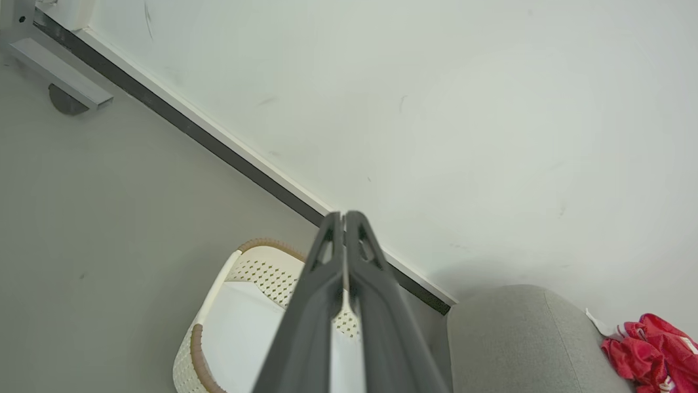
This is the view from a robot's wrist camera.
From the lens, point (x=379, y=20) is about 0.543 meters away.
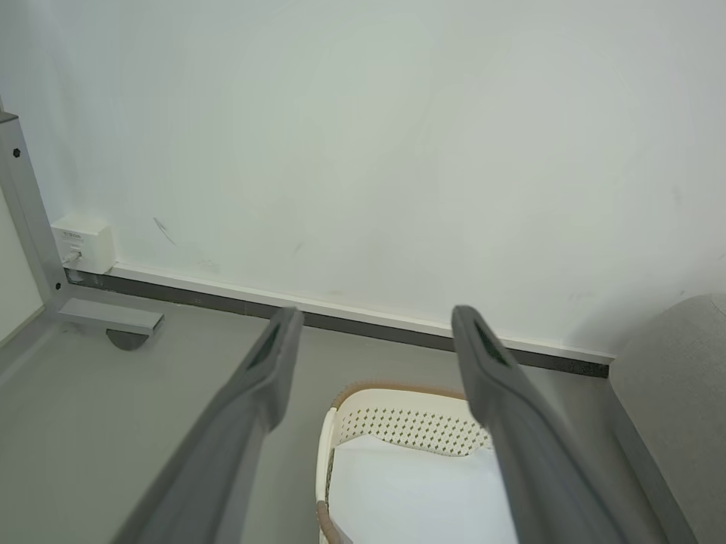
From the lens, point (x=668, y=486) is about 0.507 meters away.
